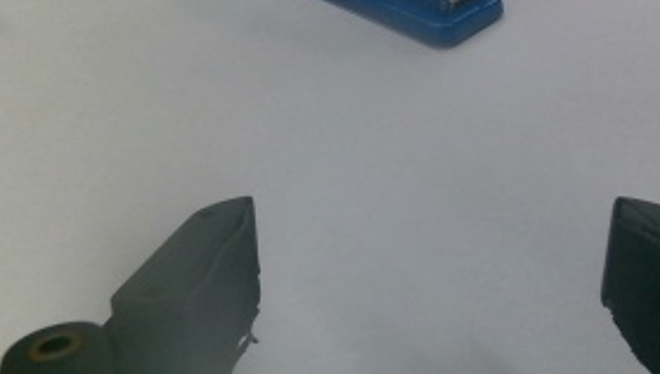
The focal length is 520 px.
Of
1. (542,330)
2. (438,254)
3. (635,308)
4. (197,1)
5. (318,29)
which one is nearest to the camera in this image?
(635,308)

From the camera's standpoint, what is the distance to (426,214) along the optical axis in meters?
0.169

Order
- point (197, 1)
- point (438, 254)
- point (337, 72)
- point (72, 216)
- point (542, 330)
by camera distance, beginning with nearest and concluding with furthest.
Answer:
1. point (542, 330)
2. point (438, 254)
3. point (72, 216)
4. point (337, 72)
5. point (197, 1)

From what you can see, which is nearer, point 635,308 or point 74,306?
point 635,308

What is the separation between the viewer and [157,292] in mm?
70

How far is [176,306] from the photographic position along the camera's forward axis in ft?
0.220

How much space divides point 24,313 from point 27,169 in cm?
6.8

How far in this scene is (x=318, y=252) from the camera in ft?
0.540

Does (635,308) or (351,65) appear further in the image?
(351,65)

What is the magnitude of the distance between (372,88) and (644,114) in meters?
0.110

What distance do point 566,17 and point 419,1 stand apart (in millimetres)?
74

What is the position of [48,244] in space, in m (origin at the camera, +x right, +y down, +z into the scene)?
(-0.093, 0.019, 0.180)

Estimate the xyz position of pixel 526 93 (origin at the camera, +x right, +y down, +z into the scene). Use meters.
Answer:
(0.081, -0.039, 0.206)

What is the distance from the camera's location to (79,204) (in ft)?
0.629

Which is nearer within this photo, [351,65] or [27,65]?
[351,65]

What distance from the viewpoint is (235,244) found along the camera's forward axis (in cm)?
8.5

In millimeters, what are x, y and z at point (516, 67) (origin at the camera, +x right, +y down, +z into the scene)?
(82, -53, 219)

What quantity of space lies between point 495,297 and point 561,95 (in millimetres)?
102

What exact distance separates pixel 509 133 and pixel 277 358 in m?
0.118

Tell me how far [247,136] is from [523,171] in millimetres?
107

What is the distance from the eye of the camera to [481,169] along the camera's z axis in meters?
0.180

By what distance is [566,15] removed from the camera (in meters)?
0.244

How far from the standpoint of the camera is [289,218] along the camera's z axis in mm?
176
